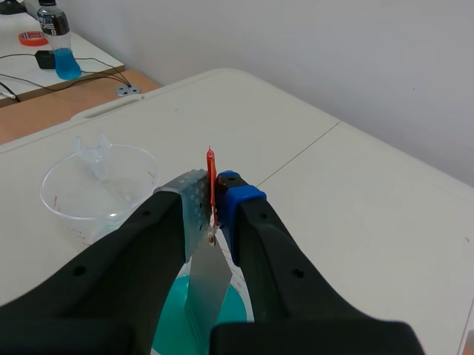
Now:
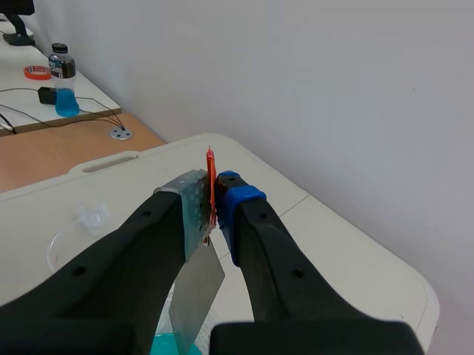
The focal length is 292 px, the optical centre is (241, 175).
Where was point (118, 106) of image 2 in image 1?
[121, 63]
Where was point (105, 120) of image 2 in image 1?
[109, 78]
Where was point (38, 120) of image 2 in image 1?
[40, 86]
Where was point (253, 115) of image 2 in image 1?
[266, 44]
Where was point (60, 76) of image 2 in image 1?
[53, 33]
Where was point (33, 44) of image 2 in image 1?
[25, 10]
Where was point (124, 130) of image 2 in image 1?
[130, 87]
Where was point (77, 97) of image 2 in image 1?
[77, 59]
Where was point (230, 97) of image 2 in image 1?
[238, 28]
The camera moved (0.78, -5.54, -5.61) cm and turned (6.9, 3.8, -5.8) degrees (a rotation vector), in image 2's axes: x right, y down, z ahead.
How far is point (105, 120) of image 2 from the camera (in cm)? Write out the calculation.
Same point in image 1: (109, 78)
Lens distortion: small
Without the rotation = (109, 78) rotated by (-6.9, -3.8, 5.8) degrees = (99, 100)
Shift in y = 100 - 120 = -20 px
Pixels from centre = 100 - 175 = -75 px
Depth = (focal length * move down - pixels from centre * move ahead) / shift = (292 * (-5.54) - (-75) * (-5.61)) / (-20) = (-1617.68 - 420.75) / (-20) = -2038.43 / (-20) = 101.9 cm
